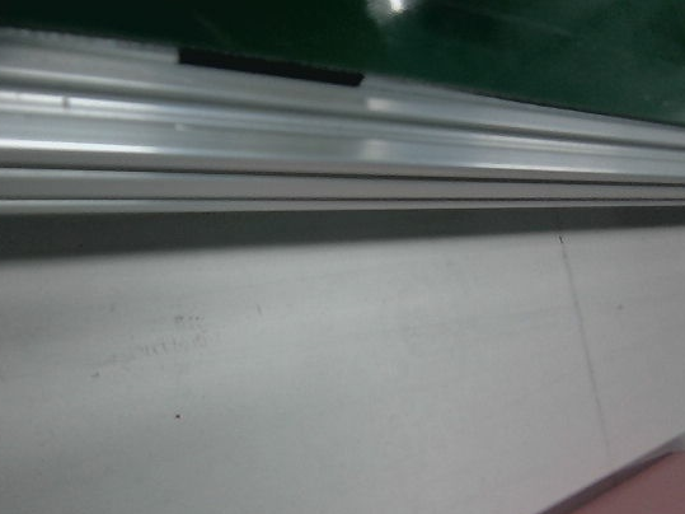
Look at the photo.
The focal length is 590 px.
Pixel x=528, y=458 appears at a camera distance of 17.3 inches.
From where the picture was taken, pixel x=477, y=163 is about 6.6 inches away.
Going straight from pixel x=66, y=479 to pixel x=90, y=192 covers 7.7 inches.
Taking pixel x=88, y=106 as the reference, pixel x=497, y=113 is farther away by 2.6 inches.
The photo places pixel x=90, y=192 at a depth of 5.0 inches.
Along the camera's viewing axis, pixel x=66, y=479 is 10.5 inches out.
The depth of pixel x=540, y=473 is 17.4 inches.
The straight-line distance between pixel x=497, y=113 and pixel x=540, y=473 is 13.9 inches.
